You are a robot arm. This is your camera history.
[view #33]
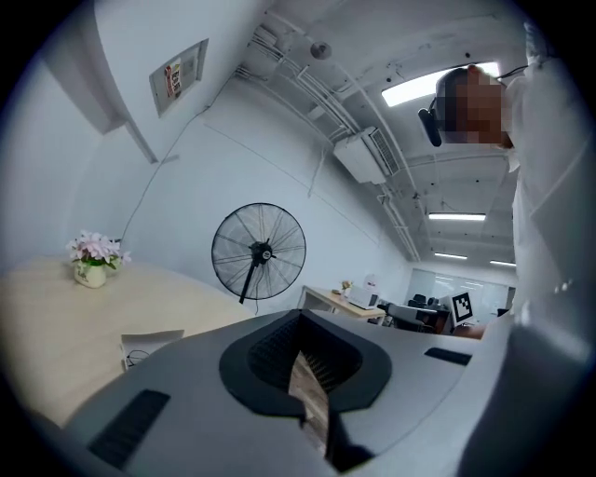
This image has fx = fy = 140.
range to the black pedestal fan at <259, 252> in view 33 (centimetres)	110
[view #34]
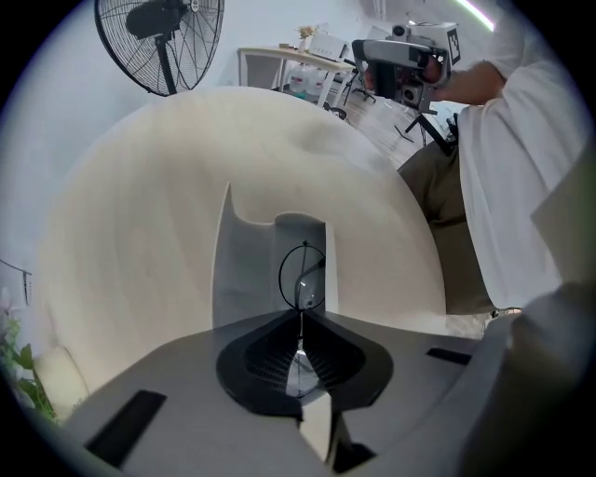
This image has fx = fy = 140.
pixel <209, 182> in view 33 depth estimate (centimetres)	132
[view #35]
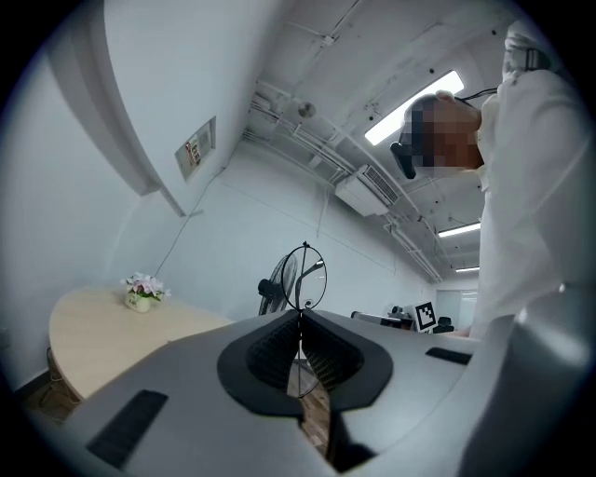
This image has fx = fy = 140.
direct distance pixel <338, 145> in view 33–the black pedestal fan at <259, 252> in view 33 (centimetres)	214
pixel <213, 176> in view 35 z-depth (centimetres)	167
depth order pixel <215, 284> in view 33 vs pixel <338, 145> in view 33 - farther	pixel <338, 145> in view 33
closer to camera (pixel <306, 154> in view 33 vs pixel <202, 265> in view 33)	pixel <202, 265> in view 33
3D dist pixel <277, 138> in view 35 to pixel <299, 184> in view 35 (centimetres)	90
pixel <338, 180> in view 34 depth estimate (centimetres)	18
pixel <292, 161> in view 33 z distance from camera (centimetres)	188
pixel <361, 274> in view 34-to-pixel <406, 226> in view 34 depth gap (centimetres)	4
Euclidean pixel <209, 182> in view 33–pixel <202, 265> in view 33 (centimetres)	91
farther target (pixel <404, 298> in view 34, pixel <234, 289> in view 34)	pixel <404, 298> in view 34
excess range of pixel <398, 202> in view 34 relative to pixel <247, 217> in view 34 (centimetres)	6
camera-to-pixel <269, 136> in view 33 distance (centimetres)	163
